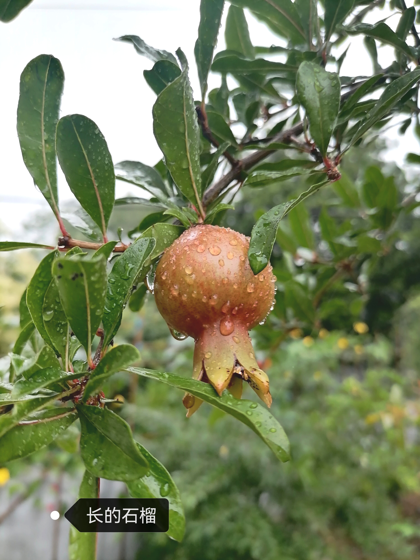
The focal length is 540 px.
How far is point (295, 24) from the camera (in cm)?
24.2
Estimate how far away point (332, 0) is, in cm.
22.7
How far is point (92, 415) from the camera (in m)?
0.161
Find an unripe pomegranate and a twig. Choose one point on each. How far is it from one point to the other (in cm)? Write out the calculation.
Unripe pomegranate: at (216, 307), depth ≈ 18.0 cm
Twig: at (86, 245), depth ≈ 19.6 cm
Offset in the image plane ≈ 5.2 cm
Depth offset = 19.6 − 18.0 = 1.6 cm
Straight-line distance = √(offset in the image plane² + depth offset²) = √(5.2² + 1.6²) = 5.4 cm
